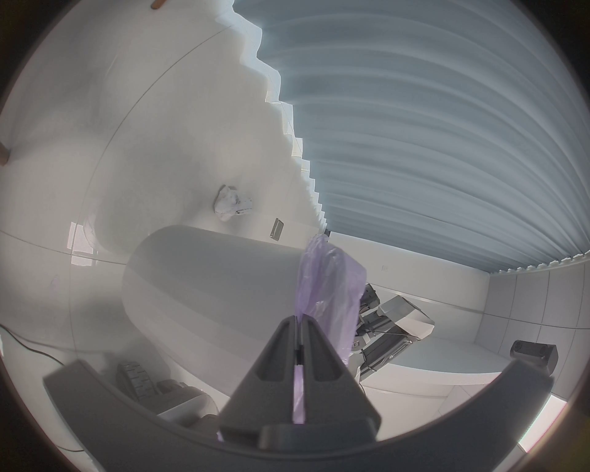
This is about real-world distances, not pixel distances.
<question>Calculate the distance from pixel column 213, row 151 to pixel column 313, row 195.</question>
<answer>1.09 m</answer>
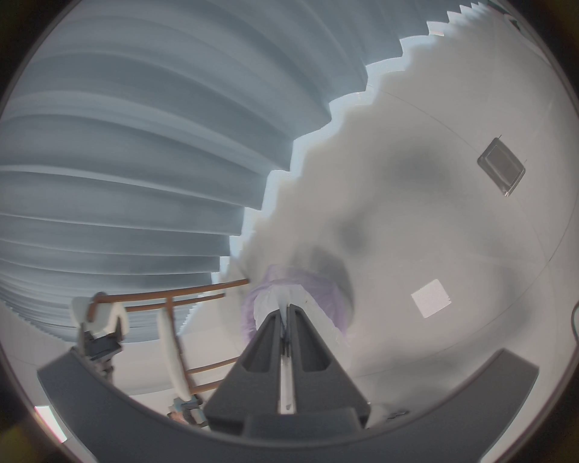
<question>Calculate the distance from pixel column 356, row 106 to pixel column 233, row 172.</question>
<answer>0.51 m</answer>
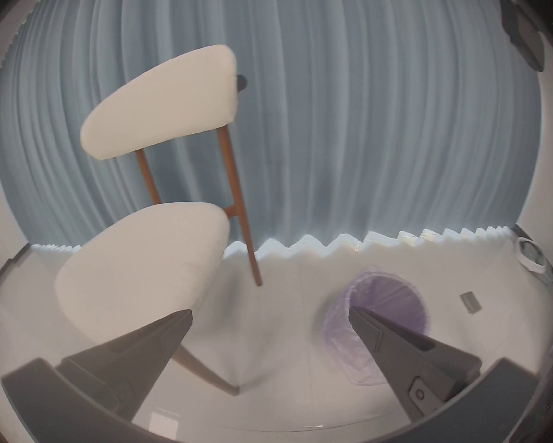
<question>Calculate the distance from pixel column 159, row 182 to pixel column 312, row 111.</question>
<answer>0.70 m</answer>
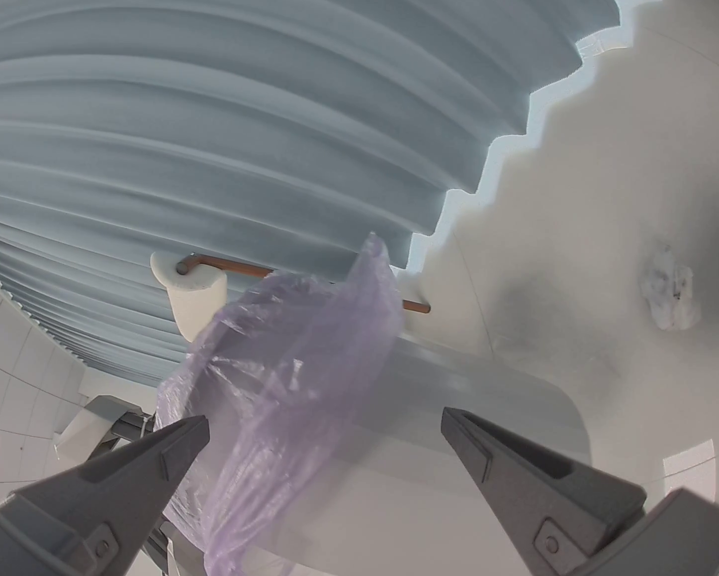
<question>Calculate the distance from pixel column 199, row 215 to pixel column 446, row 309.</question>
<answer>0.87 m</answer>
